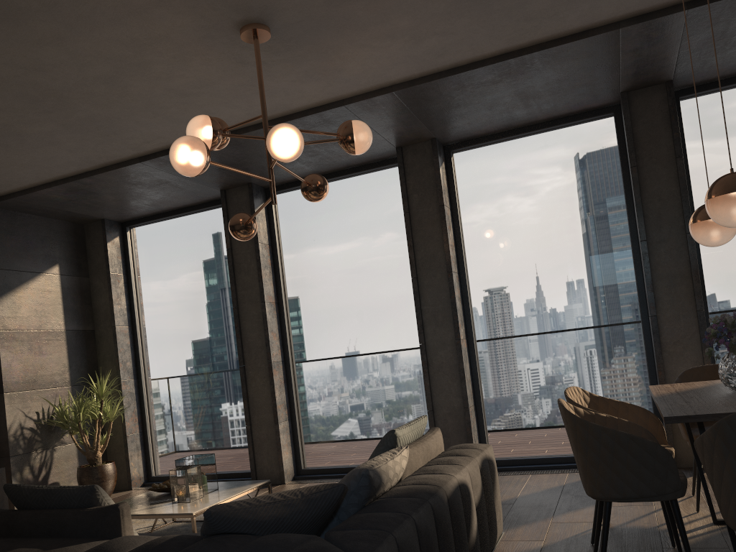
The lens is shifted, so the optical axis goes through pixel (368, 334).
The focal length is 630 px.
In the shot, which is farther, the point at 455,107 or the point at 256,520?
the point at 455,107

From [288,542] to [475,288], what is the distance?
13.6ft

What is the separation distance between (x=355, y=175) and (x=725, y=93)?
322 cm

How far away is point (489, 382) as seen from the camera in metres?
5.77

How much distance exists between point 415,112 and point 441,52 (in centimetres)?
86

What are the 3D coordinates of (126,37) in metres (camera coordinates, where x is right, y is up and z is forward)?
(-1.34, 1.65, 3.52)

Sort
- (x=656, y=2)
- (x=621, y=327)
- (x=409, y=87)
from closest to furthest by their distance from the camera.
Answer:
(x=656, y=2) → (x=409, y=87) → (x=621, y=327)

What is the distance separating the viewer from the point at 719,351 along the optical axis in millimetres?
5091

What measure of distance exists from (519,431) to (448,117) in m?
2.78

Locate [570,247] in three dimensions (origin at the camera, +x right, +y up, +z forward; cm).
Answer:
(175, 75, 550)

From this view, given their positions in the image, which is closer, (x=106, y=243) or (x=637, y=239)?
(x=637, y=239)

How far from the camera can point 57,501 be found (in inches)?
101

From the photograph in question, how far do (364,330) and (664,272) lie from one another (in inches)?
107

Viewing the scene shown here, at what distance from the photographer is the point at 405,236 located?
6.05 m

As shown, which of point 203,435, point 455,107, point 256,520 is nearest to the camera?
point 256,520

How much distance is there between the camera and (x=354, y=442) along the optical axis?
6271 millimetres

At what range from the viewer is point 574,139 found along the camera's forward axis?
548 cm

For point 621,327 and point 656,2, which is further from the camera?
point 621,327

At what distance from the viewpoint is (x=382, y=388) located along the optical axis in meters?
6.16

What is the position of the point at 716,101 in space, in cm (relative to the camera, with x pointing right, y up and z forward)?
(279, 186, 508)

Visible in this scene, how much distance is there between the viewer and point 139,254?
285 inches

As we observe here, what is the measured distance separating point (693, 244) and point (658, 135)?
91 cm

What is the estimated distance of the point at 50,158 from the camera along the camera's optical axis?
17.0 feet
